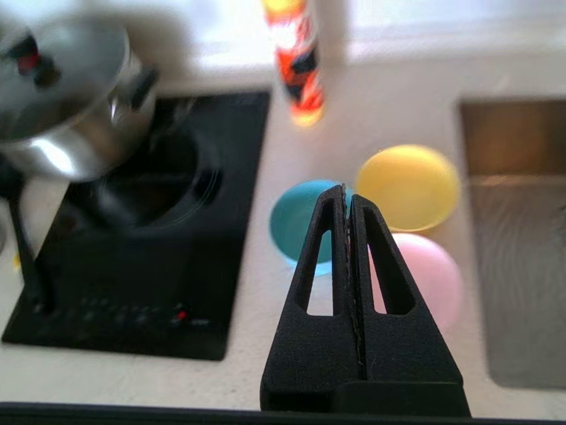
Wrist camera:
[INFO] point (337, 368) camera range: 73 mm
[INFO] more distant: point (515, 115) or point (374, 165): point (515, 115)
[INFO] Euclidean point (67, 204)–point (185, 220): 204 mm
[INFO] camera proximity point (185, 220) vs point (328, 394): point (328, 394)
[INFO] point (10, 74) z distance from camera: 588 mm
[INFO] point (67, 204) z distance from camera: 604 mm
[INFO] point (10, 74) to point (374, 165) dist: 552 mm
